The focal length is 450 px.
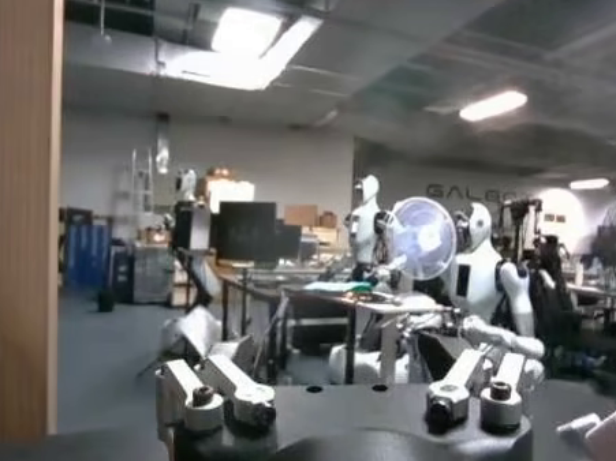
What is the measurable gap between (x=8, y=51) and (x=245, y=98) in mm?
5529

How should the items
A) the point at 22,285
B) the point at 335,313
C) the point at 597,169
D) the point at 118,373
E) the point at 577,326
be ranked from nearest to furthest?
the point at 22,285
the point at 577,326
the point at 118,373
the point at 335,313
the point at 597,169

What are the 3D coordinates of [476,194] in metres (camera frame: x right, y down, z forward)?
(2.607, -0.559, 6.876)

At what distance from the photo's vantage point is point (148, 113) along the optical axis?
7309 millimetres

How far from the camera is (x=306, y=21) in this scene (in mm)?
4205

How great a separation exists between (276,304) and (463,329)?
3.237ft

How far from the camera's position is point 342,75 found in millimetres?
5380

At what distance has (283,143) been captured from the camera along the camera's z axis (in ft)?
25.081

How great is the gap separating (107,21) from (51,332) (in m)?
5.554

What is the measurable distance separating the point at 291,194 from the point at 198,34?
9.961 ft

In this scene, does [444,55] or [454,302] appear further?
[444,55]

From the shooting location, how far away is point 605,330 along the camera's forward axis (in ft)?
9.838

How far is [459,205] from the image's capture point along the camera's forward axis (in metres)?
6.922

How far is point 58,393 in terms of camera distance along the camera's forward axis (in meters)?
2.842

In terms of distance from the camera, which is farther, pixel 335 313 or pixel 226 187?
pixel 226 187

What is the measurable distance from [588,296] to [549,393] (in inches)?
120.51

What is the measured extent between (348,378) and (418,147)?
205.75 inches

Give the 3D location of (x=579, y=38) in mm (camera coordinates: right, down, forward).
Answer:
(2480, -1746, 4009)

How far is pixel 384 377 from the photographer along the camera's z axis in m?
1.930

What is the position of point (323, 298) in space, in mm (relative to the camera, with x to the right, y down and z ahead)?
(74, 321, 2133)

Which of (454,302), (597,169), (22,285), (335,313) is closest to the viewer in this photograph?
(22,285)

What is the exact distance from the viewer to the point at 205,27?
5.217m

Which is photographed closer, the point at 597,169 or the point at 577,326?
the point at 577,326
